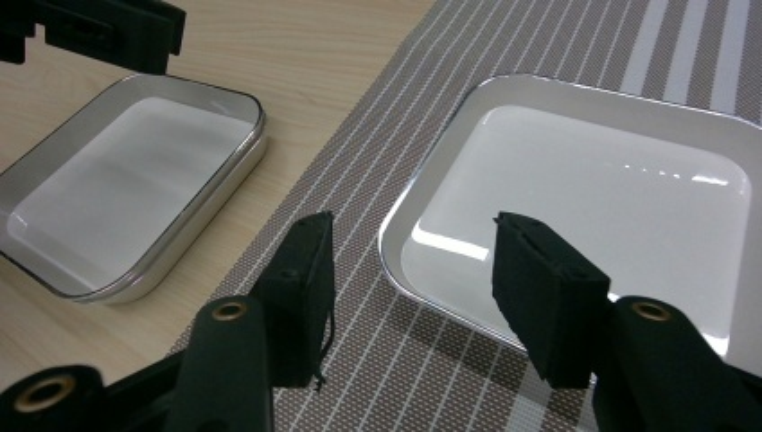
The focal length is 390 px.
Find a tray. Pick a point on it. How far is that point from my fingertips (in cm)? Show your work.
Where the fingertips would meet: at (411, 238), depth ≈ 11.2 cm
Tray: at (115, 193), depth ≈ 25.2 cm
Forward = object depth - fingertip depth = 25.2 - 11.2 = 14.0 cm
Right of the fingertips ≈ -18.0 cm
Down from the fingertips ≈ -2.1 cm
Total distance = sqrt(forward^2 + right^2 + down^2) = sqrt(14.0^2 + (-18.0)^2 + (-2.1)^2) = 22.9 cm
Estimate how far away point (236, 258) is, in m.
0.213
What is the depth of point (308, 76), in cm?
29.3
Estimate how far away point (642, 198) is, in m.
0.192
